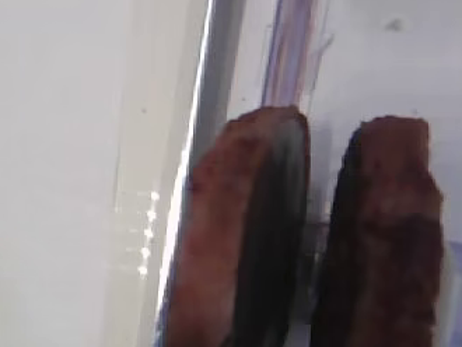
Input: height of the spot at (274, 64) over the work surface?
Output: roughly 0.0 inches
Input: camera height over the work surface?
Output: roughly 9.0 inches
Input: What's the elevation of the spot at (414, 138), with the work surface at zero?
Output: roughly 2.7 inches
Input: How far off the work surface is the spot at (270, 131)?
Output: roughly 2.9 inches
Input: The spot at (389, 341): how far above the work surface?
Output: roughly 3.7 inches
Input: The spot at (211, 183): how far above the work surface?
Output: roughly 3.4 inches
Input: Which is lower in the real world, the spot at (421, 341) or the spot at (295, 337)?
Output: the spot at (295, 337)
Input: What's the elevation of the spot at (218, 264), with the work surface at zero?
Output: roughly 3.6 inches
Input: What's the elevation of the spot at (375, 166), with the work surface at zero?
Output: roughly 3.0 inches
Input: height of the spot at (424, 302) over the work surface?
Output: roughly 3.7 inches
